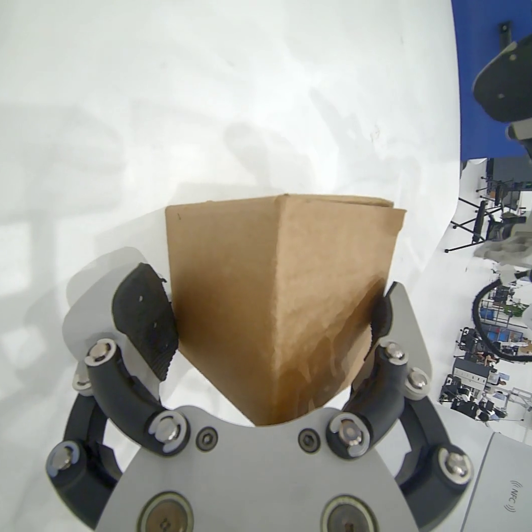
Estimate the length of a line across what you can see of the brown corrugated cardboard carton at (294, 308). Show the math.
Actual size ~ 9.2 cm
Edges: (176, 316), (373, 303)
Apparent size = sqrt((373 - 176)**2 + (316 - 303)**2) = 197 px
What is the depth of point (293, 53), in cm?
15.8
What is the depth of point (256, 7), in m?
0.13
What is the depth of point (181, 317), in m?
0.12
